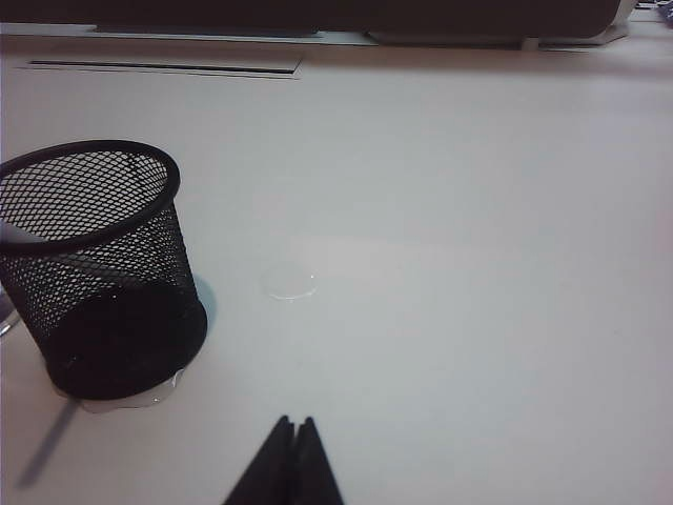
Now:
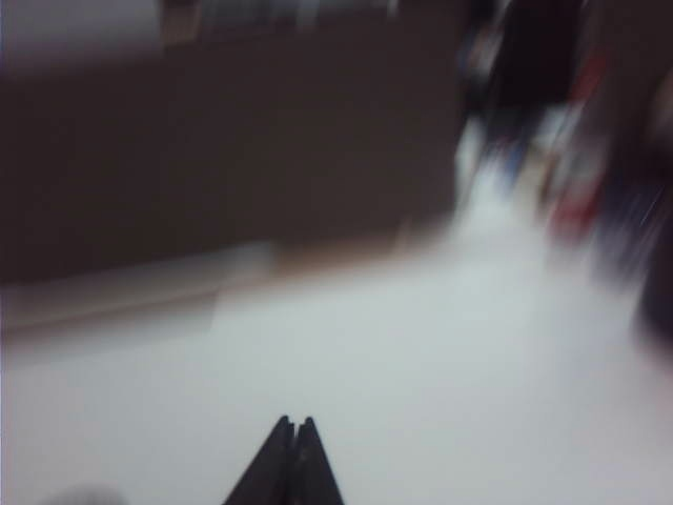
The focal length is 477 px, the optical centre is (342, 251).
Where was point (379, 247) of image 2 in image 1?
[498, 50]
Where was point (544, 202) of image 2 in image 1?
out of view
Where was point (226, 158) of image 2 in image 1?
out of view
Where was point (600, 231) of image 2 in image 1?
out of view
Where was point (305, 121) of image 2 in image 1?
out of view
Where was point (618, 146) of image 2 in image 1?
out of view
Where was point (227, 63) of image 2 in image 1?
out of view
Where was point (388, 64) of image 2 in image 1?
out of view
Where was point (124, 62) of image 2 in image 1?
out of view
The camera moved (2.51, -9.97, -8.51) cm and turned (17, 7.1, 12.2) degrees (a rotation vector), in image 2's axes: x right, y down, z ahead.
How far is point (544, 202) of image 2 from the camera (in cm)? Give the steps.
Match in image 1: out of view, so can't triangulate
Depth ≈ 94.8 cm
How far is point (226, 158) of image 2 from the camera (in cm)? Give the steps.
Match in image 1: out of view, so can't triangulate
Depth ≈ 78.4 cm
